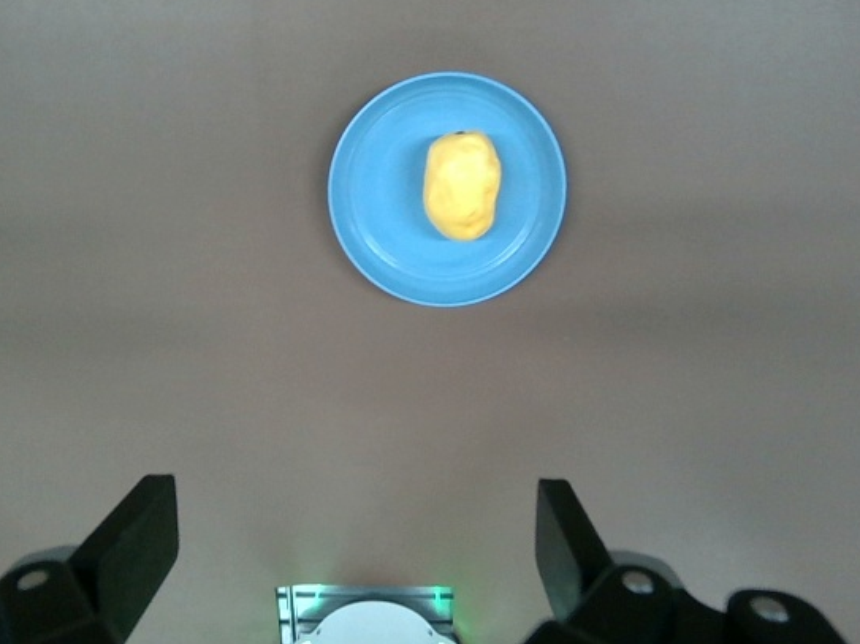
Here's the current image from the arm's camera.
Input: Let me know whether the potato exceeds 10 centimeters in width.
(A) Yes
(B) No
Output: B
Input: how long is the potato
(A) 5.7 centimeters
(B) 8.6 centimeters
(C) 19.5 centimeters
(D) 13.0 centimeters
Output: B
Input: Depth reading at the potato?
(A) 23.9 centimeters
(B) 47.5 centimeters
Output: B
